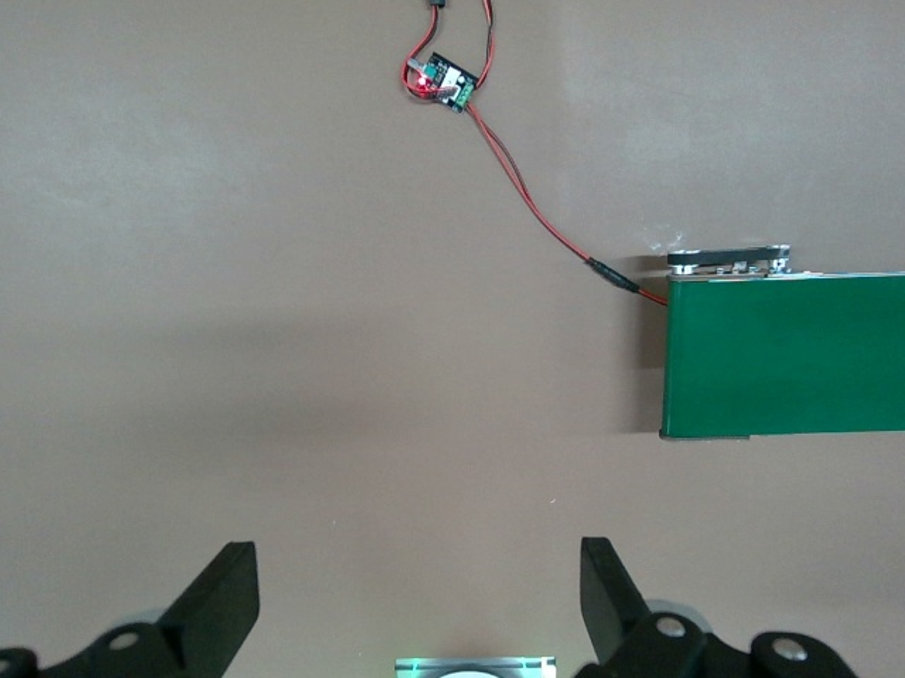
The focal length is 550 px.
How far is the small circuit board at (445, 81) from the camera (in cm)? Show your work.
Actual size ~ 5.1 cm
Edges: (423, 68), (470, 96)
Size in the image = sqrt((470 - 423)**2 + (96 - 68)**2) = 55 px
Depth = focal length * actual size / size in the image = 550 * 5.1 / 55 = 51.0 cm
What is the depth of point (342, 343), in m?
0.575
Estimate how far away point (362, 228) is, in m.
0.547
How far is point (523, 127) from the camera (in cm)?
52.3
